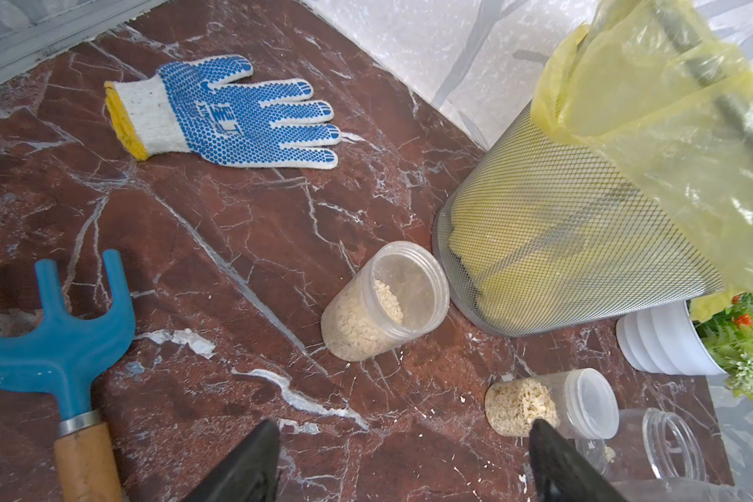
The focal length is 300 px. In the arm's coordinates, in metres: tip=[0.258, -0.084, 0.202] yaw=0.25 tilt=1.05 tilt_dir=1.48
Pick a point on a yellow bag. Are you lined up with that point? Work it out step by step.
Yellow bag: at (677, 116)
Going straight down, the gripper lands at: (288, 437)
Error right in the image ≈ 0.120 m
Error up in the image ≈ 0.137 m
Image right, in the arm's axes = (cos(yaw), sin(yaw)) = (cos(0.25), sin(0.25)) = (0.969, 0.247)
Image up, in the arm's axes = (-sin(yaw), cos(yaw)) = (-0.247, 0.969)
Move = error right × image right + error up × image up = 0.120 × (0.969, 0.247) + 0.137 × (-0.247, 0.969) = (0.082, 0.162) m
Goal = tip + move = (0.258, -0.084) + (0.082, 0.162) = (0.340, 0.078) m
Distance to move = √(0.082² + 0.162²) = 0.182 m
Lined up (within 0.02 m)? 0.182 ≥ 0.02, so no
